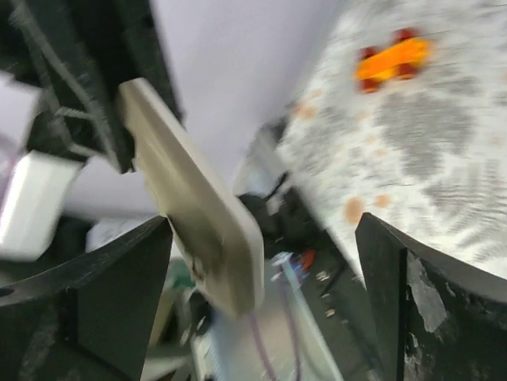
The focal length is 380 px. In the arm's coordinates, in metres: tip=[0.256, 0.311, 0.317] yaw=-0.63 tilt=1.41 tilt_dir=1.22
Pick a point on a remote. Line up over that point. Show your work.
Remote: at (194, 198)
Where the gripper would land: (263, 222)
Offset right in the image ≈ 0.001 m
Offset up in the image ≈ 0.006 m
Image right, in the arm's axes = (cos(yaw), sin(yaw)) = (cos(-0.63), sin(-0.63)) = (0.808, -0.589)
Image up, in the arm's axes = (-sin(yaw), cos(yaw)) = (0.589, 0.808)
Move = offset right * image right + offset up * image up = 0.001 * (0.808, -0.589) + 0.006 * (0.589, 0.808) = (0.004, 0.004) m
New position = tip + move = (0.256, 0.311) + (0.004, 0.004) = (0.260, 0.315) m
Length of the move = sqrt(0.004^2 + 0.004^2) = 0.006 m
Lined up to begin with (within 0.02 m)? 0.006 < 0.02, so yes
